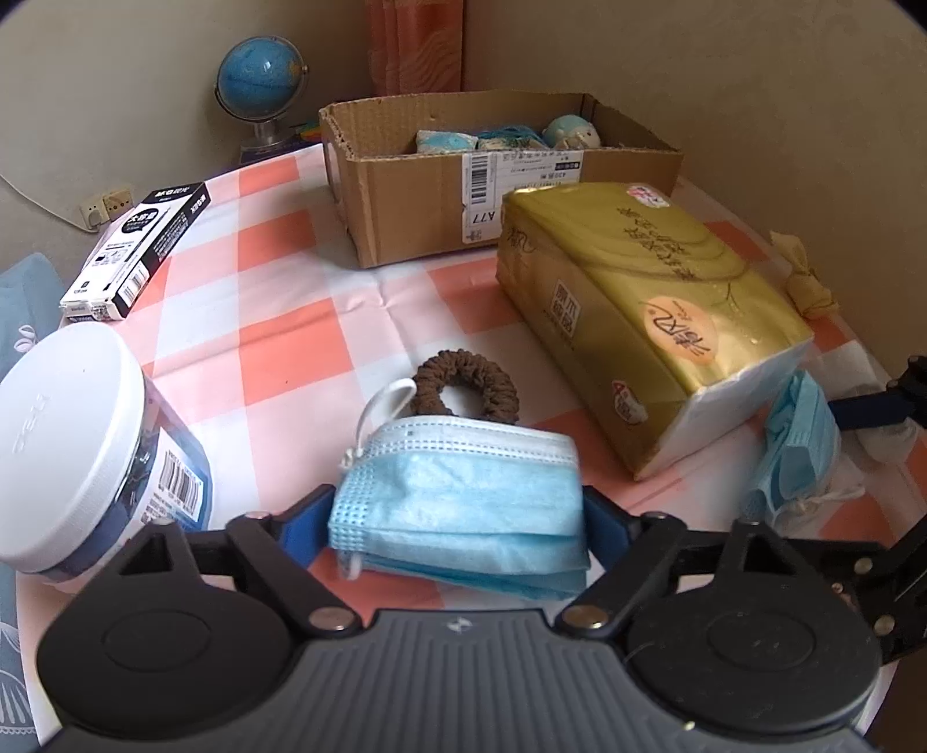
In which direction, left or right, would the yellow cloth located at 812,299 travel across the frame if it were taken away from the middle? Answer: right
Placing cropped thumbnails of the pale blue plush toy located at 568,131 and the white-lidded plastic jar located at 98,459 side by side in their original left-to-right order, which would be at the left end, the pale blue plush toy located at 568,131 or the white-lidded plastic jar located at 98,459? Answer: the white-lidded plastic jar
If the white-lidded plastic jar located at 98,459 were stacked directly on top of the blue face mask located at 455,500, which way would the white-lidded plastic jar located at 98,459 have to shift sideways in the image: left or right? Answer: right
